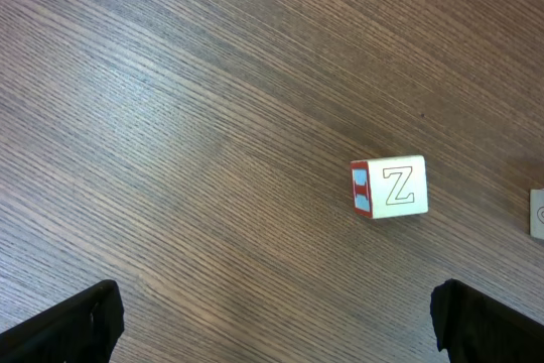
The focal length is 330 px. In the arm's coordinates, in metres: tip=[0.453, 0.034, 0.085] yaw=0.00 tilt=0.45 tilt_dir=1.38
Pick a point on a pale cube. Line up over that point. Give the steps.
Pale cube: pixel (388, 177)
Where the gripper would land: (266, 237)
Offset right in the image ≈ 0.059 m
Offset up in the image ≈ 0.036 m
Image right, in the arm's axes = (cos(yaw), sin(yaw)) = (cos(0.00), sin(0.00)) = (1.000, 0.000)
Image up, in the arm's axes = (-sin(yaw), cos(yaw)) = (0.000, 1.000)
Move = offset right · image right + offset up · image up = 0.059 · (1.000, 0.000) + 0.036 · (0.000, 1.000) = (0.059, 0.036) m
Goal = tip + move = (0.453, 0.034) + (0.059, 0.036) = (0.512, 0.070) m
Distance to move = √(0.059² + 0.036²) = 0.069 m
Lined up before moving (within 0.02 m)? 0.069 ≥ 0.02, so no
